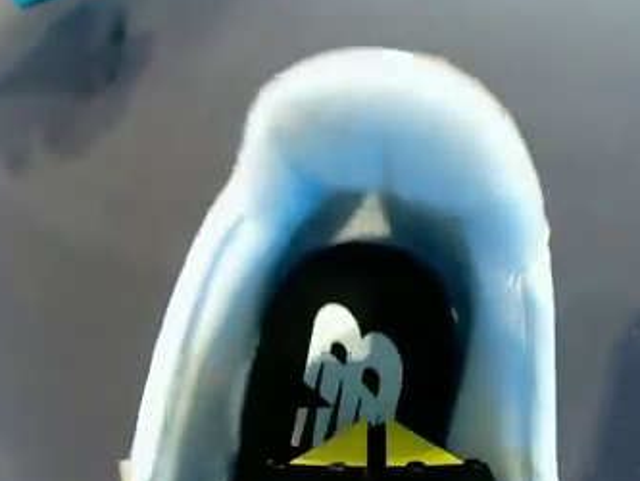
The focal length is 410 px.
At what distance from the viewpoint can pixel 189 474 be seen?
7.5cm

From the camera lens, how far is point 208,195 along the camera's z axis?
0.189 m

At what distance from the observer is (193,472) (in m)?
0.077

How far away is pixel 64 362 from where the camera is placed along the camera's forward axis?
0.545 ft

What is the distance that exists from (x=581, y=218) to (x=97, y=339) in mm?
239

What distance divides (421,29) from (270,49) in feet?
0.302

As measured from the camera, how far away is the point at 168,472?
0.221 ft

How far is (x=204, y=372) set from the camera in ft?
0.268

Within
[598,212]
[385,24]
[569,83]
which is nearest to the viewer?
[598,212]

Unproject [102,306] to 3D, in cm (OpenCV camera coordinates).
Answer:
(-10.6, 2.9, 17.4)

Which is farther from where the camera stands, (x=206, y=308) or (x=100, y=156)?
(x=100, y=156)

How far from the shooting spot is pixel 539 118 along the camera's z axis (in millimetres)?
188

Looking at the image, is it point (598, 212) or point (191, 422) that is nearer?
point (191, 422)

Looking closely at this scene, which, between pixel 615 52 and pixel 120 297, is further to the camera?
pixel 615 52

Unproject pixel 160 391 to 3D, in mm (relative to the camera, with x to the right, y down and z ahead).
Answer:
(-33, 29, 72)

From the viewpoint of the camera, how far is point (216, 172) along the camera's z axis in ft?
0.635

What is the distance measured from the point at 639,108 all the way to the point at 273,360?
255 mm

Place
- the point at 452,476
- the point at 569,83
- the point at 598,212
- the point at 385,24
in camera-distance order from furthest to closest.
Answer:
1. the point at 385,24
2. the point at 569,83
3. the point at 598,212
4. the point at 452,476

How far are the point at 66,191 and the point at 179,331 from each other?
0.184m

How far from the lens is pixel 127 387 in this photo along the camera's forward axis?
0.158m

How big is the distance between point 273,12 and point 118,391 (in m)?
0.239

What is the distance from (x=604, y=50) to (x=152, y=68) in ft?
0.996

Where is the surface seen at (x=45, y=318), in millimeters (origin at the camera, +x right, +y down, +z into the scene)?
(-148, 37, 176)
